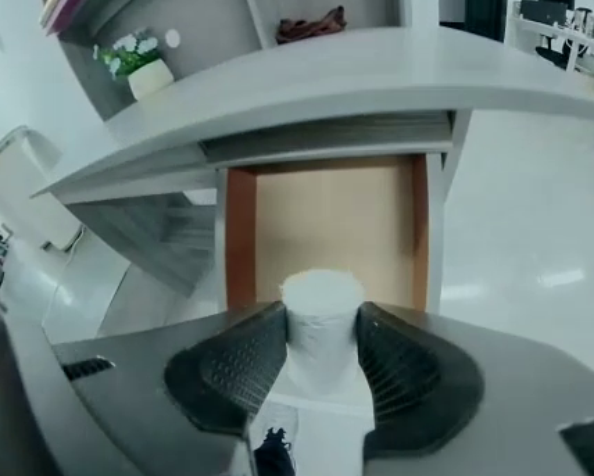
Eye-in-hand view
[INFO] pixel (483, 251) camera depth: 22.2 in
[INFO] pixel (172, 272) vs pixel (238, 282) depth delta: 23.2 in
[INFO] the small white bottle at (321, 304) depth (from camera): 4.3 in
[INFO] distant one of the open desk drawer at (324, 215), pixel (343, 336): the open desk drawer at (324, 215)
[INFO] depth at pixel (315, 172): 8.5 in
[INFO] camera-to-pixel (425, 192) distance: 5.5 in
